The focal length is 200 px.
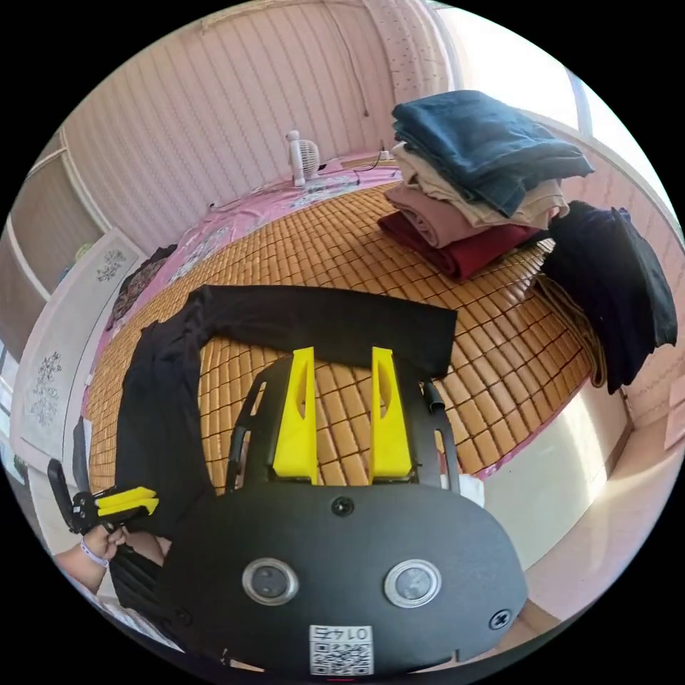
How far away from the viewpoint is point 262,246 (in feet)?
1.787

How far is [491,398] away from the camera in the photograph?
0.205m

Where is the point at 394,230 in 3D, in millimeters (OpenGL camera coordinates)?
(118, 254, -384)

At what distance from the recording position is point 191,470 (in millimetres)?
237

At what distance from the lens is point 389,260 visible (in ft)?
1.211

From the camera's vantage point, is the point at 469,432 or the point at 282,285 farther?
the point at 282,285

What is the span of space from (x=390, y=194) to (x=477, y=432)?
445 millimetres

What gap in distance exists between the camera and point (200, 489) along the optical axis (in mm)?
220

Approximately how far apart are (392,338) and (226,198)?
6.206 ft

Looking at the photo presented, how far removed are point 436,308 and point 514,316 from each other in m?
0.136

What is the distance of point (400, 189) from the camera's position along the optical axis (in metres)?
0.320

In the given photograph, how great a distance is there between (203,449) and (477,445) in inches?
15.39

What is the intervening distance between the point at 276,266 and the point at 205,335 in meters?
0.233

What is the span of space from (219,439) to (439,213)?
503 millimetres

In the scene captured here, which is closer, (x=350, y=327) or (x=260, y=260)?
(x=350, y=327)

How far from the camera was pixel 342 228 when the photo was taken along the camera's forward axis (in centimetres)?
48.3

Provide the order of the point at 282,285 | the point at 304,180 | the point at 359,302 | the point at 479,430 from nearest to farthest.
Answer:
the point at 479,430 → the point at 359,302 → the point at 282,285 → the point at 304,180

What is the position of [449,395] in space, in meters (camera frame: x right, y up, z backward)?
(0.134, -0.058, -0.223)

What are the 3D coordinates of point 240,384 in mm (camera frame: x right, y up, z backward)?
(-164, -59, -305)

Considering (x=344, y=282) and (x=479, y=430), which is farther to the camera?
(x=344, y=282)

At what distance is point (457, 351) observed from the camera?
0.247 meters

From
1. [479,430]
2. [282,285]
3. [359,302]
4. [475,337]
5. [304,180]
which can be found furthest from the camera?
[304,180]

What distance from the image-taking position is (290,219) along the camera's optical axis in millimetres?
614
